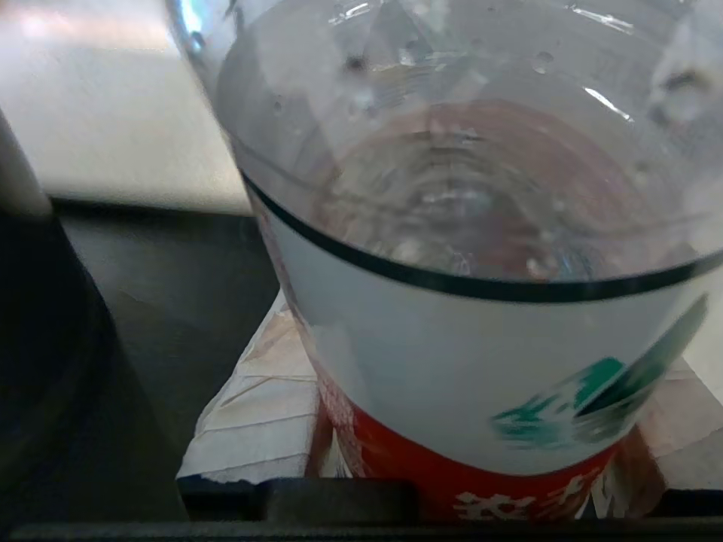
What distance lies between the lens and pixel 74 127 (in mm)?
284

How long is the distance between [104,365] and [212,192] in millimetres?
103

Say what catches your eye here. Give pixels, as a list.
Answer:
- water bottle (496, 301)

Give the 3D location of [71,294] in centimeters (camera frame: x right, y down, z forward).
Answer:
(-10.2, 0.8, 18.1)

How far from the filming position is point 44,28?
1.094 feet

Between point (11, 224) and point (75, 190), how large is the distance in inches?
4.66

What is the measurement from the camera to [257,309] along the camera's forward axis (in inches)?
8.17

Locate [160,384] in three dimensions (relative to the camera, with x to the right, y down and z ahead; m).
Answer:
(-0.073, 0.042, 0.185)

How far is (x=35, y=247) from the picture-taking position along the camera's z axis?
16.1 centimetres

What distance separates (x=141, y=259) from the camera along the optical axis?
0.735ft

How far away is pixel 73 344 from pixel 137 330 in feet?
0.078

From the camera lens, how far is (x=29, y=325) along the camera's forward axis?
0.523ft

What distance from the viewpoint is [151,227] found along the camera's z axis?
0.237m

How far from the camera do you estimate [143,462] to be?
0.167 m
